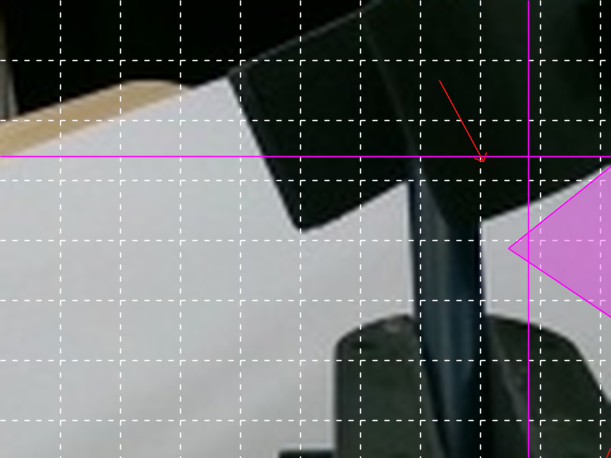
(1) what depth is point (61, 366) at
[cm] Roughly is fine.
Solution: 37
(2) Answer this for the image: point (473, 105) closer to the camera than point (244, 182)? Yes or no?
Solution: Yes.
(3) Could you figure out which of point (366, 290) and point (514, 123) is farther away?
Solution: point (366, 290)
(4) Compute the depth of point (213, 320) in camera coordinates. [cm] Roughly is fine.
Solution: 40
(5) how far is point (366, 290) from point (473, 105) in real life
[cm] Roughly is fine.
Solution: 33
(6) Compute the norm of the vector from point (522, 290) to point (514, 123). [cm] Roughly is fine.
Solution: 33
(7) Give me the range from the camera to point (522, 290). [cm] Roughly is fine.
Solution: 42
